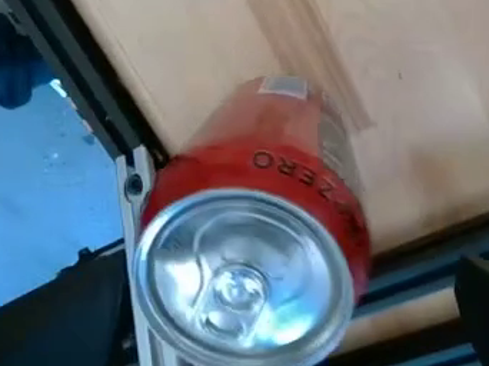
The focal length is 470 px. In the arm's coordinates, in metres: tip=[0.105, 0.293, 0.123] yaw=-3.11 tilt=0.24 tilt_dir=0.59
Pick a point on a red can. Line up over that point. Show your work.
Red can: pixel (253, 243)
Spot straight below the gripper: (301, 269)
Error right in the picture ≈ -0.011 m
Error up in the picture ≈ 0.005 m
Picture right, in the arm's axes = (cos(yaw), sin(yaw)) = (cos(-3.11), sin(-3.11)) = (-1.000, -0.032)
Picture up, in the arm's axes = (-sin(yaw), cos(yaw)) = (0.032, -1.000)
Move = error right × picture right + error up × picture up = -0.011 × (-1.000, -0.032) + 0.005 × (0.032, -1.000) = (0.011, -0.005) m
New position = tip + move = (0.105, 0.293) + (0.011, -0.005) = (0.116, 0.288) m
Distance to move = √(0.011² + (-0.005)²) = 0.012 m
Lined up to begin with (within 0.02 m)? 0.012 < 0.02, so yes
